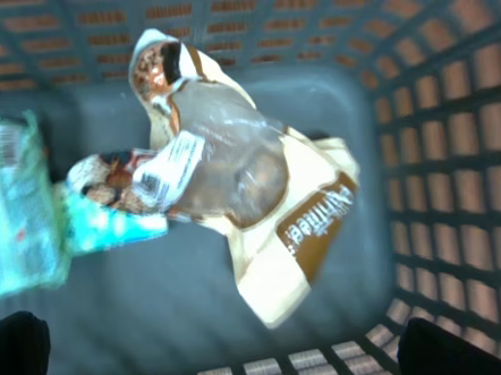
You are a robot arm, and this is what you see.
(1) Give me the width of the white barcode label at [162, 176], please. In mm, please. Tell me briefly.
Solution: 26 mm or so.
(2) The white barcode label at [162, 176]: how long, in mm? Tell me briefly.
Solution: Best guess, 49 mm.
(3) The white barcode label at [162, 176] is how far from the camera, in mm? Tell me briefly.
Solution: Looks like 220 mm.
